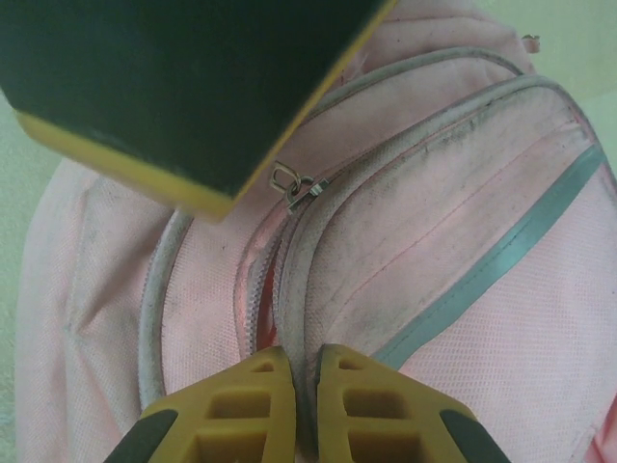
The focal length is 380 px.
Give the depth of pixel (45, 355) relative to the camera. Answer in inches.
4.6in

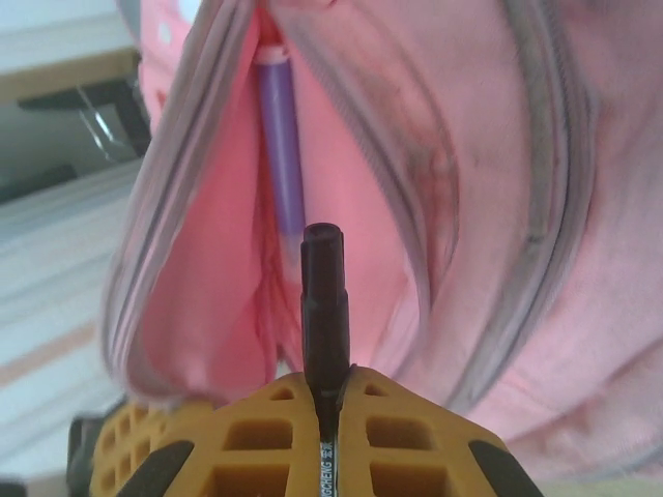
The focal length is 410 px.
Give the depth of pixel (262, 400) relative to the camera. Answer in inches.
3.0in

